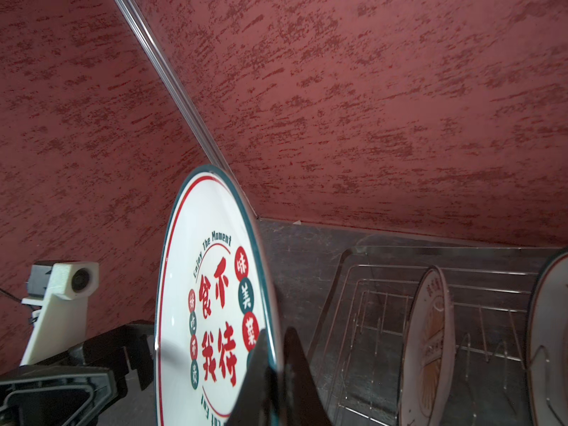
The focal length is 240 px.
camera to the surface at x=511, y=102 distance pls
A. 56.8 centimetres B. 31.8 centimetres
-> B
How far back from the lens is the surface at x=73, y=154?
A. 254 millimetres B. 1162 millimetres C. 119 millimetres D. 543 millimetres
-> D
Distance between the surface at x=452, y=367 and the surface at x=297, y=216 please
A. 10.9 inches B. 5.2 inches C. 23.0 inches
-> C
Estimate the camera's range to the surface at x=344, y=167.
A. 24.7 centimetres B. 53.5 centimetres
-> B
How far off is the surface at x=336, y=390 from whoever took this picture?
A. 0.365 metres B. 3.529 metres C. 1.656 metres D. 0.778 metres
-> A
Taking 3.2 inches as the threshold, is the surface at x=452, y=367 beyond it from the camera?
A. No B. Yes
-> B
